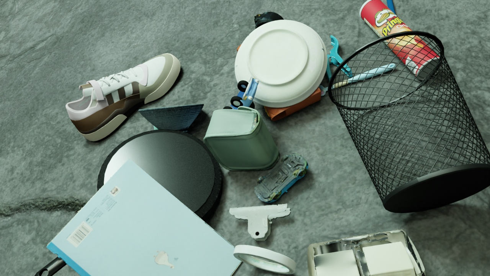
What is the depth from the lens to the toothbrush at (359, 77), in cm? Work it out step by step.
Edge pixels: (331, 87), (396, 65)
Real size across the view ≈ 13.4 cm
Size in pixels = √((396 - 331)² + (87 - 65)²) = 69 px
Focal length ≈ 350 px
Depth = focal length · real size / size in pixels = 350 · 13.4 / 69 = 68.0 cm
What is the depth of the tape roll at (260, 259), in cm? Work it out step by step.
Edge pixels: (233, 250), (295, 268)
Real size across the view ≈ 9.5 cm
Size in pixels = √((295 - 233)² + (268 - 250)²) = 65 px
Depth = focal length · real size / size in pixels = 350 · 9.5 / 65 = 51.2 cm
